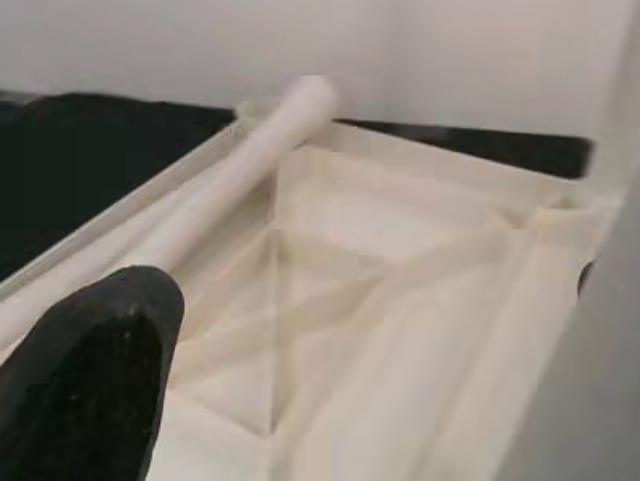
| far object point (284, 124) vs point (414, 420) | Point (284, 124). |
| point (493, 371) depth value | 42 centimeters. |
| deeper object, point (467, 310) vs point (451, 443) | Point (467, 310). |
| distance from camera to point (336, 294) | 47 centimeters. |
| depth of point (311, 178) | 61 centimeters. |
